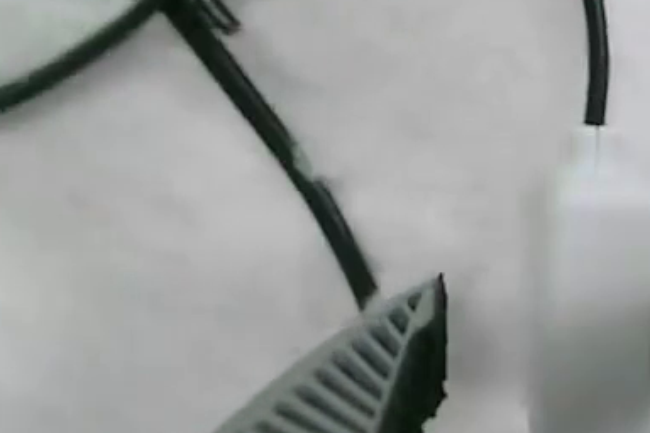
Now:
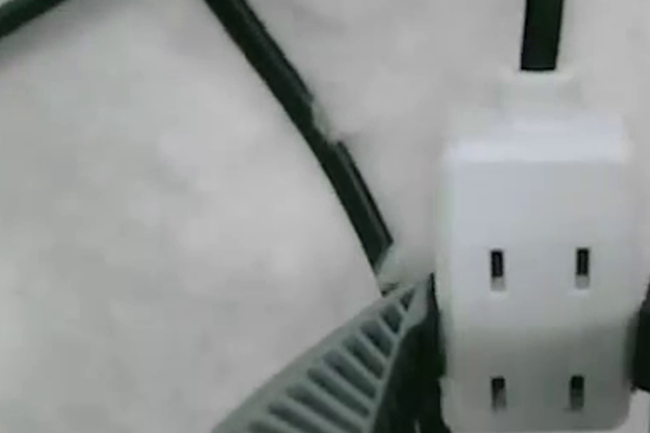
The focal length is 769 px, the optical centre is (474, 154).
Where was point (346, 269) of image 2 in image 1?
[323, 287]
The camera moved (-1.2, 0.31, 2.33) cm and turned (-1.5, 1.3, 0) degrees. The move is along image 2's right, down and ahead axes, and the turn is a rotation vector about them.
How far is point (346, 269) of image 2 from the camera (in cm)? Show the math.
In image 1: (323, 287)
Lens distortion: small
Without the rotation = (323, 287) rotated by (1.5, -1.3, 0) degrees = (305, 267)
Shift in x = 305 - 346 = -41 px
Pixels from centre = 305 - 474 = -169 px
Depth = (focal length · move right - pixels from centre · move ahead) / shift = (769 · (-1.2) - (-169) · 2.33) / (-41) = (-922.8 - (-393.77)) / (-41) = -529.03 / (-41) = 12.9 cm
